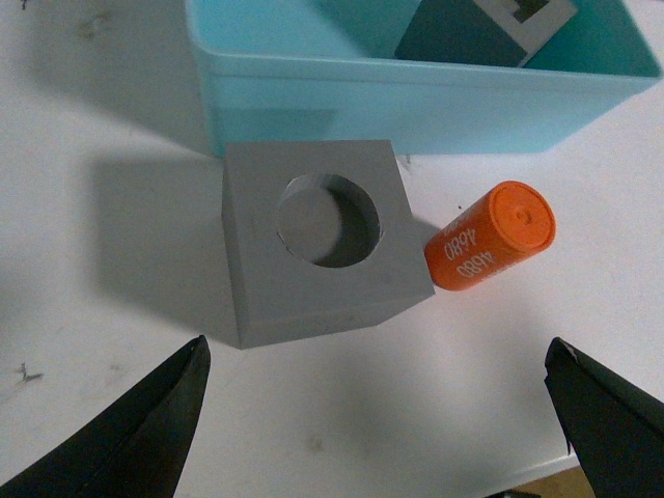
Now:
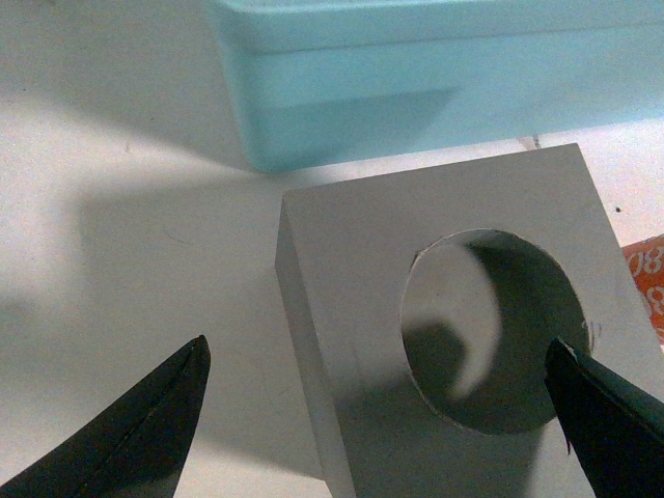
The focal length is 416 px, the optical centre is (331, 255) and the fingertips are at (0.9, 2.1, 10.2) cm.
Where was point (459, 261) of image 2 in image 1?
[320, 197]
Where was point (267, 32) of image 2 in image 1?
[223, 64]
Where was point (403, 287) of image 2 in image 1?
[282, 192]
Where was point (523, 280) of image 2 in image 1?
[356, 210]
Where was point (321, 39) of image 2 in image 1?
[255, 71]
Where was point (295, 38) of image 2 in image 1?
[239, 69]
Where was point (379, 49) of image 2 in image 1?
[289, 81]
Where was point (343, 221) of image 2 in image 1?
[254, 157]
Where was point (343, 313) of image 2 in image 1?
[248, 200]
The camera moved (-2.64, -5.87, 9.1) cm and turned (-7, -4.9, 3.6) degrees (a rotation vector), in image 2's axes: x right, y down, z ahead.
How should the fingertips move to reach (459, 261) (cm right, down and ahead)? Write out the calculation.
In image 1: (320, 197)
Lens distortion: small
Without the rotation = (320, 197) rotated by (7, 4.9, -3.6) degrees = (350, 144)
Shift in y = 144 - 261 = -117 px
Pixels from centre = 144 - 255 = -111 px
Depth = (focal length * move down - pixels from centre * move ahead) / shift = (416 * (-5.87) - (-111) * 9.1) / (-117) = (-2441.92 - (-1010.1)) / (-117) = -1431.82 / (-117) = 12.2 cm
Right of the camera = (x - centre x) * depth / focal length = (459 - 331) * 12.2 / 416 = 3.8 cm
Down from the camera = (y - centre y) * depth / focal length = (261 - 255) * 12.2 / 416 = 0.2 cm
From the fingertips = (right, down, depth) - fingertips = (3.8, 0.2, 12.2) - (0.9, 2.1, 10.2) = (2.9, -1.9, 2.0) cm
Would closing now pinch that exact spot? no
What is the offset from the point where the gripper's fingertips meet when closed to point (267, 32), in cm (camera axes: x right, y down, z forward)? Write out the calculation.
In image 1: (223, 64)
Lens distortion: small, but the point shifts too little to triangulate reliably
Depth ≈ 9.5 cm
Right of the camera = (x - centre x) * depth / focal length = (267 - 331) * 9.5 / 416 = -1.5 cm
Down from the camera = (y - centre y) * depth / focal length = (32 - 255) * 9.5 / 416 = -5.1 cm
From the fingertips = (right, down, depth) - fingertips = (-1.5, -5.1, 9.5) - (0.9, 2.1, 10.2) = (-2.4, -7.2, -0.7) cm
Would closing now pinch that exact spot? no
